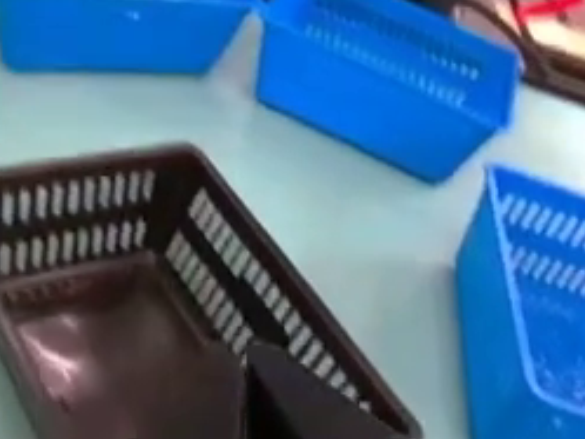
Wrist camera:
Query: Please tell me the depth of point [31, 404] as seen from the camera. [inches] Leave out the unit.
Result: 9.3
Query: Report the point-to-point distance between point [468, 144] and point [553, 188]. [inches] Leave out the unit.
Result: 2.3
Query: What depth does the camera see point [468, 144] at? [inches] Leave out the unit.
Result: 17.5
